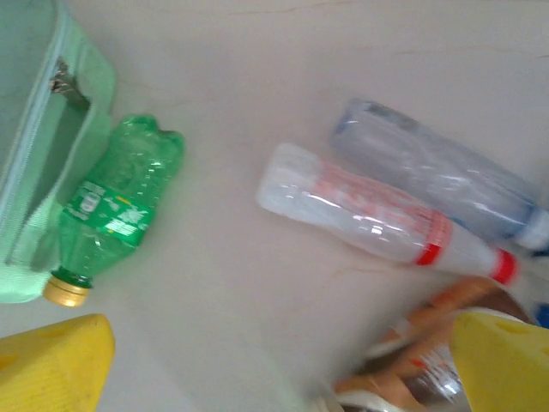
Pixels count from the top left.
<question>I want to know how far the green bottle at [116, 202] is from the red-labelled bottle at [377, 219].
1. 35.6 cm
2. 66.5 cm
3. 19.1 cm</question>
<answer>3</answer>
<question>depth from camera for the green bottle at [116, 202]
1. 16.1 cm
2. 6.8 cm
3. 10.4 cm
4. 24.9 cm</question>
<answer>4</answer>
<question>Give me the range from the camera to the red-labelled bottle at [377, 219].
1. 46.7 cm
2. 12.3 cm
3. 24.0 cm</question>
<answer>3</answer>
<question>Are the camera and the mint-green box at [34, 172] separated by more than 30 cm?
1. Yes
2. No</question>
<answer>2</answer>
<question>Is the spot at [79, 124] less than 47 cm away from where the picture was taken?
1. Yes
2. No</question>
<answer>1</answer>
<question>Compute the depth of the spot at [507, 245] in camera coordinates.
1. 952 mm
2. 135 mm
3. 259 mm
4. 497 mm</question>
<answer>3</answer>
